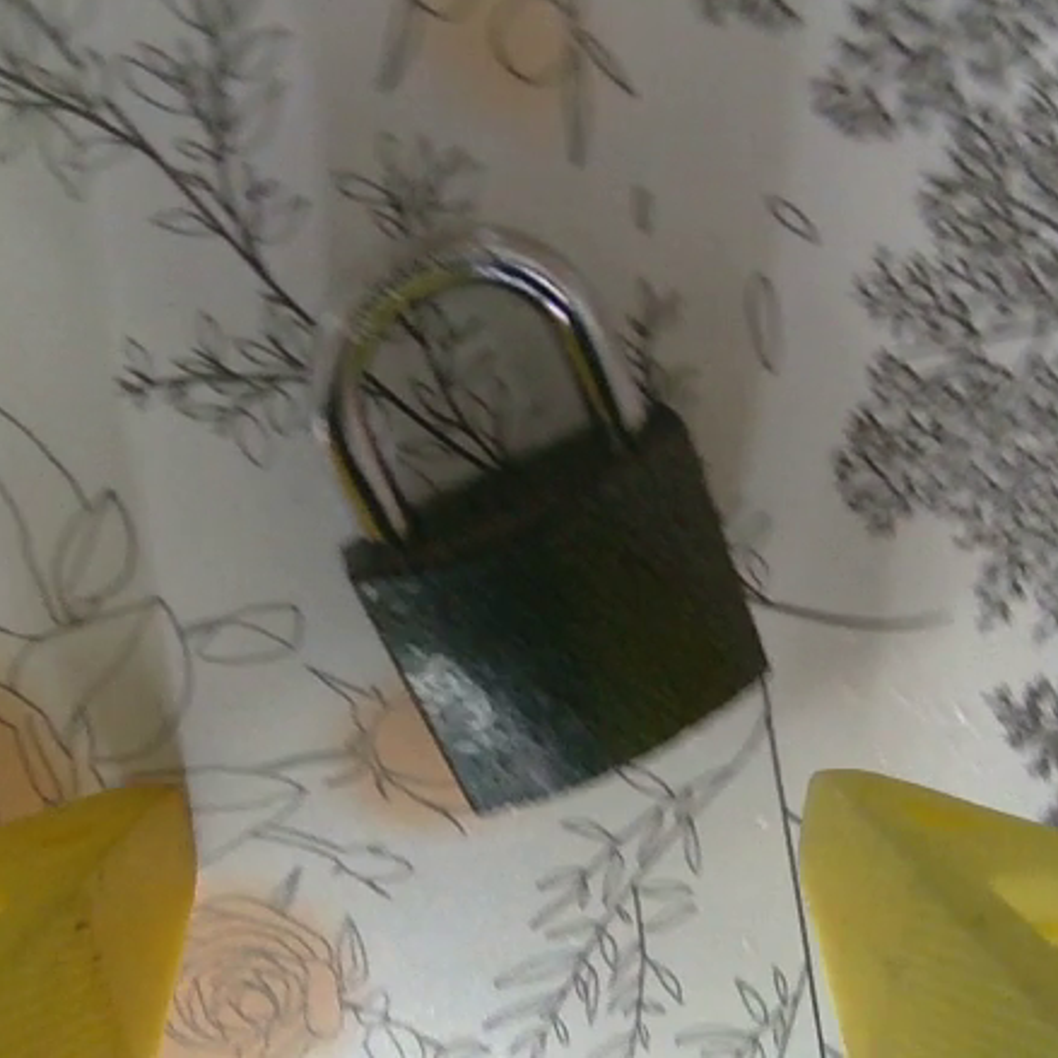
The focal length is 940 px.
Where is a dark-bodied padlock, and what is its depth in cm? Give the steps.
Pixel: (560, 613)
Edge pixels: (401, 269), (642, 752)
Size in the image = √((642 − 401)² + (752 − 269)²) = 540 px
Actual size ≈ 4.8 cm
Depth = focal length × actual size ÷ size in the image = 940 × 4.8 ÷ 540 = 8.4 cm
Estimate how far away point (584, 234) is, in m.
0.083
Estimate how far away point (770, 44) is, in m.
0.080
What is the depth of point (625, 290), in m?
0.085
